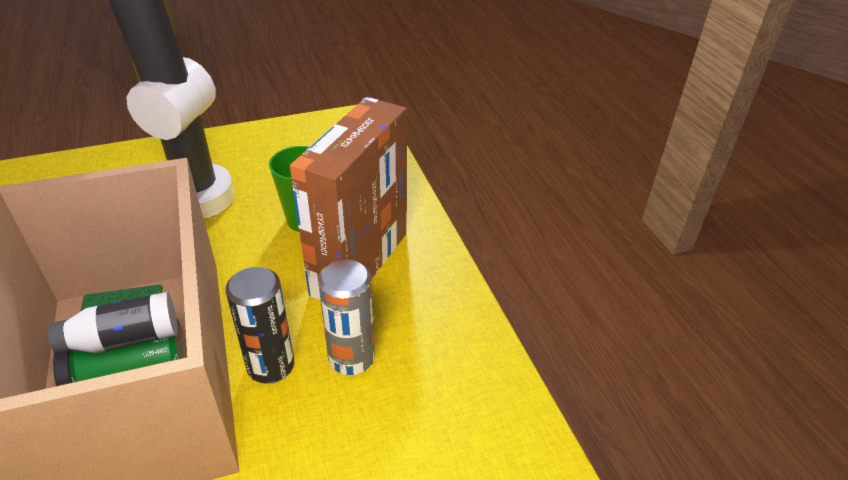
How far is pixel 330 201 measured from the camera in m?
0.681

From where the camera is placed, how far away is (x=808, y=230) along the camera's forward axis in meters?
2.125

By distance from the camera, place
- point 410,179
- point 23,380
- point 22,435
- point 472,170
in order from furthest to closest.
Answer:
point 472,170 → point 410,179 → point 23,380 → point 22,435

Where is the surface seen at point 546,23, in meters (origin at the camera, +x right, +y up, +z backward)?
(0.620, 1.096, -3.285)

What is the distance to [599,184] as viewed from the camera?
2.288 m

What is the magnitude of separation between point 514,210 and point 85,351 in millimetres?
1689

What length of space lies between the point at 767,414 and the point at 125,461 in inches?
60.38

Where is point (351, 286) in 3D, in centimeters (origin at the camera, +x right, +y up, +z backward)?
(-7.1, -4.6, -63.7)

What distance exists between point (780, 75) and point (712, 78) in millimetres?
1514

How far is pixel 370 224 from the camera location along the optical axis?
773 millimetres

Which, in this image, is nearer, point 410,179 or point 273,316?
point 273,316

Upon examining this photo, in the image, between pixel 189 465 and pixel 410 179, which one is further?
pixel 410 179

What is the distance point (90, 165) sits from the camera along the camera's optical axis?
1001 mm

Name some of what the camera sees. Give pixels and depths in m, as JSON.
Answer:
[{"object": "box", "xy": [353, 190], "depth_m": 0.702}, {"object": "can", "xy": [261, 324], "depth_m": 0.641}]

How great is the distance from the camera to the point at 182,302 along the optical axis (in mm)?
792

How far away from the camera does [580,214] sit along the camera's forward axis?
2.162 metres

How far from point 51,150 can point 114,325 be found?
6.916 ft

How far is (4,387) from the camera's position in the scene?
1.959ft
